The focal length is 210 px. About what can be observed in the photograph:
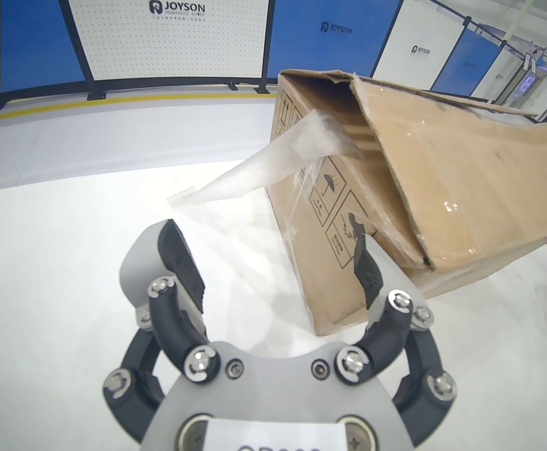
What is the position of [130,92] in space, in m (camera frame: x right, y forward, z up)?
(-1.299, 1.688, 1.156)

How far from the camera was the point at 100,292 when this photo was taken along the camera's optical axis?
20.5cm

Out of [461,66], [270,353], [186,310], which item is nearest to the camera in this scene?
[186,310]

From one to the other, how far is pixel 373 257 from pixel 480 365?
269 mm

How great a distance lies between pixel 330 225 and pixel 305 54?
2.60 m

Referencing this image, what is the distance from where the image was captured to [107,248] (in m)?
0.23

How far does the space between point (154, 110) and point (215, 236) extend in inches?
73.12

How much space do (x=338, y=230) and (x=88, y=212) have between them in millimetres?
314

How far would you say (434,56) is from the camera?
259.4 cm

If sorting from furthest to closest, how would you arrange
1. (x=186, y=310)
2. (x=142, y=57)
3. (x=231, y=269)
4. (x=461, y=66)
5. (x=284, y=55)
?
(x=461, y=66) → (x=284, y=55) → (x=142, y=57) → (x=231, y=269) → (x=186, y=310)

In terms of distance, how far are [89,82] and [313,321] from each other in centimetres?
239.1

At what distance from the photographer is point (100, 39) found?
53.17 inches

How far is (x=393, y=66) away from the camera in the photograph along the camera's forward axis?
2527 millimetres

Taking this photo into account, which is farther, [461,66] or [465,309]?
[461,66]

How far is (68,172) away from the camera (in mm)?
1073

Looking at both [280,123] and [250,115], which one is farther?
[250,115]

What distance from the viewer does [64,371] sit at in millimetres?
161

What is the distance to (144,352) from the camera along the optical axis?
77 millimetres

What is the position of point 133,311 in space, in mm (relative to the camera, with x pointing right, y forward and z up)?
(-148, 200, -87)

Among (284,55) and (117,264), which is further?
(284,55)

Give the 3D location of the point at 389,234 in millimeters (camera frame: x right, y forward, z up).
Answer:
(59, 108, -5)

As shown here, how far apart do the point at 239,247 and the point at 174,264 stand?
6.72 inches

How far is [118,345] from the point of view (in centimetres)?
18.1
